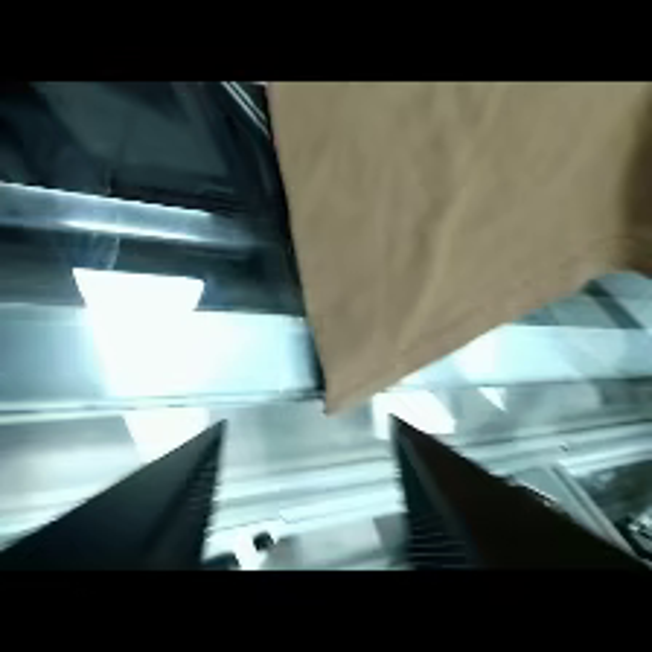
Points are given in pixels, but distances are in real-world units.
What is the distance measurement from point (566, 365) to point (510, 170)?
0.145m

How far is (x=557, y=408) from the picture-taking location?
16.45 inches

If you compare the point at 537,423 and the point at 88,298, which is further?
the point at 537,423

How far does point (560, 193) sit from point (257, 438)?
17.0 cm

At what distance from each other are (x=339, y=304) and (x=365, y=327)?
18 millimetres

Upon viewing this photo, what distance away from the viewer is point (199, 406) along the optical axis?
0.262 m

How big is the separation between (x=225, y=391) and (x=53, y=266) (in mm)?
89

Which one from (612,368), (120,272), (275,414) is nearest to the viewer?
(120,272)

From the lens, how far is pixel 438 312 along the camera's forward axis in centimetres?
29.5

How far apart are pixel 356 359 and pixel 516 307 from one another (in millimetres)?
94

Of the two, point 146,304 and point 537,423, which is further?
point 537,423

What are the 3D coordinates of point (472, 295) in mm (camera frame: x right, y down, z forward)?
(74, -18, 308)

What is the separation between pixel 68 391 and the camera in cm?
22.7

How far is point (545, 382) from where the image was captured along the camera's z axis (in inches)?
15.23

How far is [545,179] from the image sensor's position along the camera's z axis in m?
0.296

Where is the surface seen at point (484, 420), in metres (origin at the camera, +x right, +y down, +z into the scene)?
(0.099, 0.046, 0.384)

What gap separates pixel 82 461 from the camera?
25.7 cm

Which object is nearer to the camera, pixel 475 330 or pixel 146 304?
pixel 146 304

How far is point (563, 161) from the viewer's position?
294mm

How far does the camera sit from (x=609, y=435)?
1.599 feet

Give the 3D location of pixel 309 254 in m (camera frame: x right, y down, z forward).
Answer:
(0.002, -0.029, 0.245)

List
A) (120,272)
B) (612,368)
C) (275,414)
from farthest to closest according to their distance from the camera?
(612,368), (275,414), (120,272)

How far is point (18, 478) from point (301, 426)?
115 millimetres
